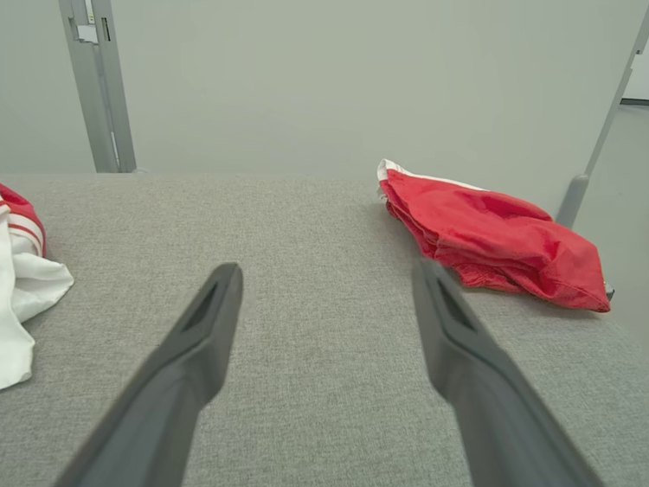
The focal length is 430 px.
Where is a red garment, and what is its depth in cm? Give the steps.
Pixel: (490, 234)
Edge pixels: (390, 213), (602, 273)
Apparent span = sqrt((602 - 390)^2 + (273 - 213)^2) = 220 px
Physical span: about 16.5 cm
Depth = focal length * physical span / apparent span = 430 * 16.5 / 220 = 32.2 cm
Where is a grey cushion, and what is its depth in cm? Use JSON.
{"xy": [329, 468], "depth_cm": 20.8}
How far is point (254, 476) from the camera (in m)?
0.202
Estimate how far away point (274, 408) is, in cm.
23.0
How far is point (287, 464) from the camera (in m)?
0.207
